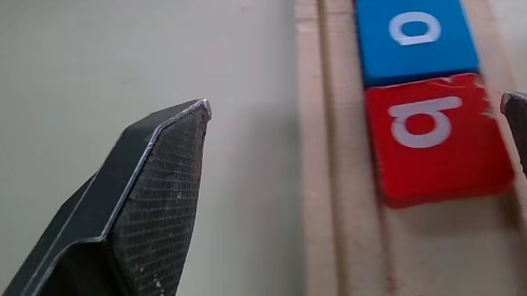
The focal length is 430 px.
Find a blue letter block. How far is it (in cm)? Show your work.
Pixel: (413, 32)
Endpoints: (360, 41), (468, 28)
Size in the image = √((468 - 360)² + (41 - 28)²) = 109 px
True size ≈ 3.1 cm
Depth = focal length × true size / size in the image = 430 × 3.1 / 109 = 12.2 cm
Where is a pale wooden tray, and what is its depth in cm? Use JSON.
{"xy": [464, 272], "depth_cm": 9.8}
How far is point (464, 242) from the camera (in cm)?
10.1
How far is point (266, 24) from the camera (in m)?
0.146
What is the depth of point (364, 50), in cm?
12.2
